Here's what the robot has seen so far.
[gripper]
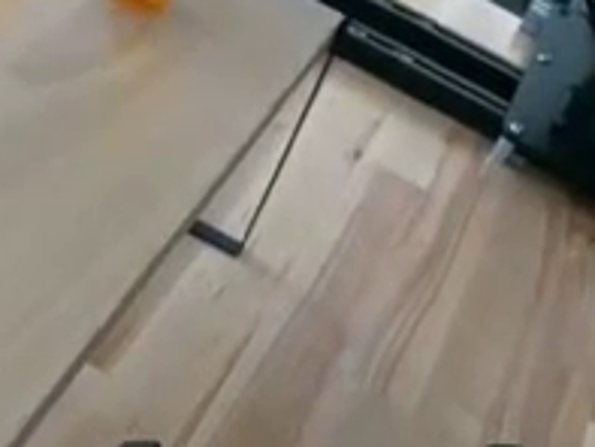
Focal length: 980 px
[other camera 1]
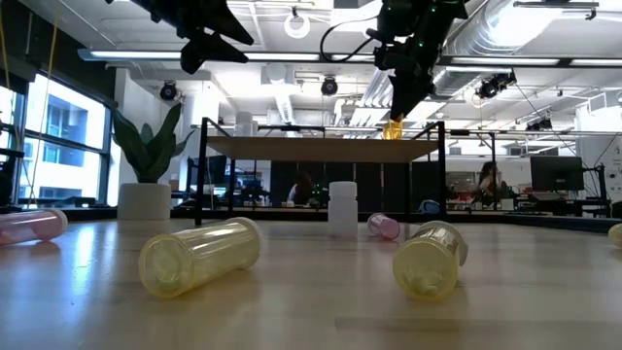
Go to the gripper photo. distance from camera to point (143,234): 29.3 cm
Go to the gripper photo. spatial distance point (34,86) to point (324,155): 29.6 cm
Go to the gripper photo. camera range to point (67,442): 40.0 cm
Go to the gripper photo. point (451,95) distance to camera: 67.4 cm
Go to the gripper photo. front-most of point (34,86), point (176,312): Point (34,86)
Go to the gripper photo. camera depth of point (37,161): 29.9 cm
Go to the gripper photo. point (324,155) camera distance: 60.2 cm
